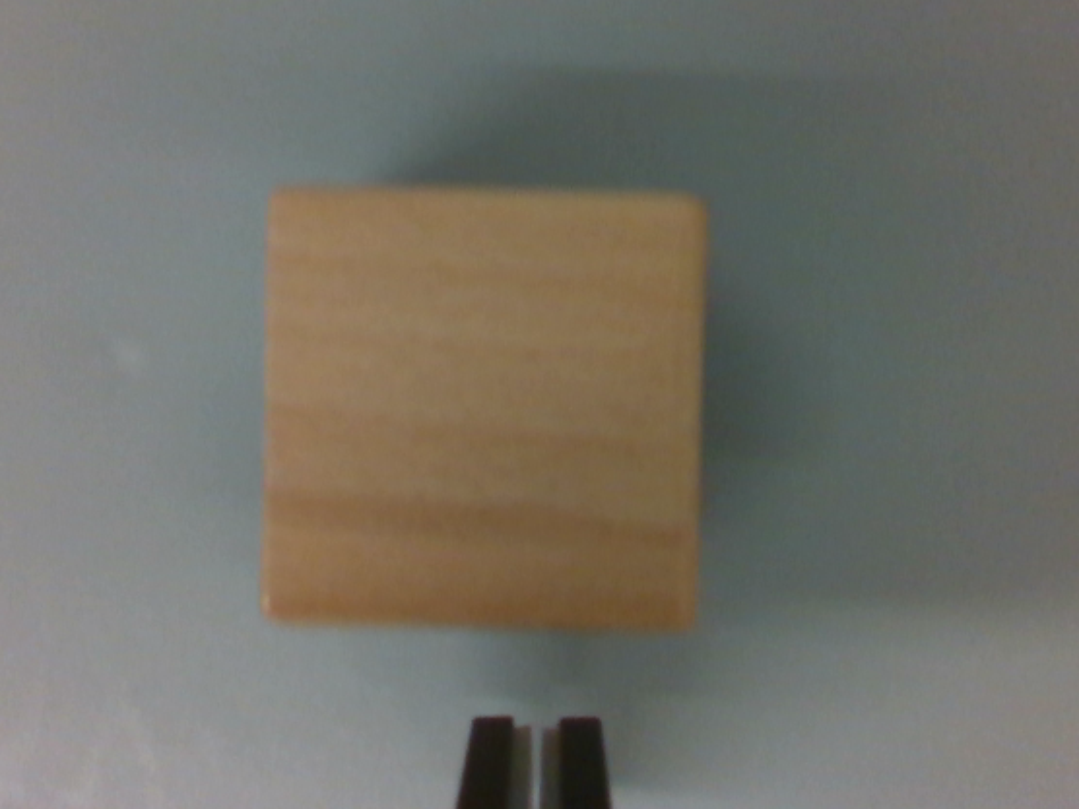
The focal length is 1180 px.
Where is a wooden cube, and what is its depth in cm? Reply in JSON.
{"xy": [482, 354], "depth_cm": 11.7}
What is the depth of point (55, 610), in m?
0.16
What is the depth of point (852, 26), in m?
0.16
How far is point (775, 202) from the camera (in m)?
0.16
